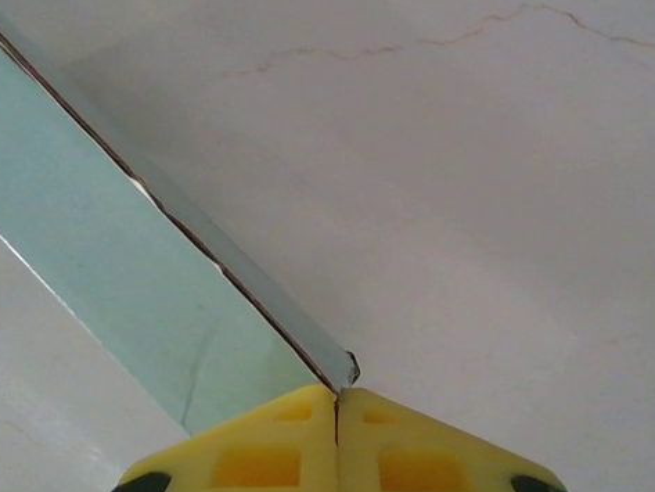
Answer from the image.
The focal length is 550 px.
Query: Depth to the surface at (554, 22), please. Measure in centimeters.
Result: 27.2
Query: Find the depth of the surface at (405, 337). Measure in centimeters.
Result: 26.0
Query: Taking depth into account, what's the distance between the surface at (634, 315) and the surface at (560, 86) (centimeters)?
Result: 11.9
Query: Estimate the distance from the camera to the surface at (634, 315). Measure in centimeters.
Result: 26.4
